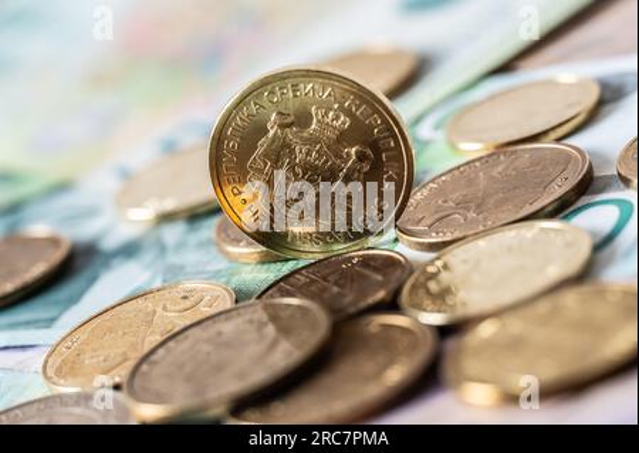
Question: Quick one: the coin lying flat at (352, 374) or the coin with coat of arms at (311, 162), which is farther out from the camera?
Options: the coin lying flat | the coin with coat of arms
Answer: the coin with coat of arms

Question: What's the physical length of the coin lying flat at (352, 374)? Round it.
Answer: 2 cm

Question: How wide is the coin with coat of arms at (311, 162) where the fingers would close on it?
Options: 1 cm | 2 cm
Answer: 2 cm

